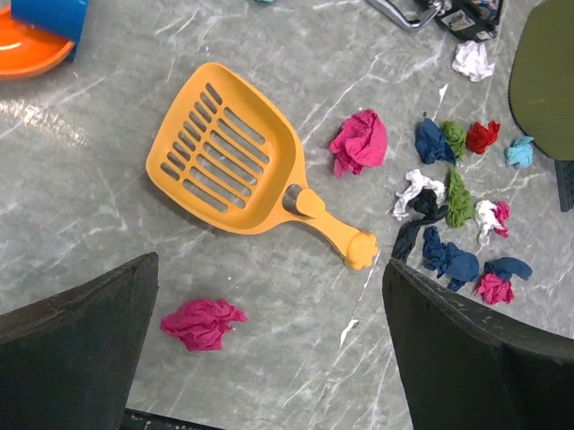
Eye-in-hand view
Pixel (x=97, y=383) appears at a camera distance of 0.101 m.
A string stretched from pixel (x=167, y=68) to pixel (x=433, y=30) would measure 0.317 m.
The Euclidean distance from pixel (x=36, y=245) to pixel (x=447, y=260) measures 0.408 m.
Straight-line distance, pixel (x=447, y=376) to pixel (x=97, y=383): 0.088 m.
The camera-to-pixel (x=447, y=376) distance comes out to 0.087 m.
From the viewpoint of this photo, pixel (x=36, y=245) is 0.244 m away.
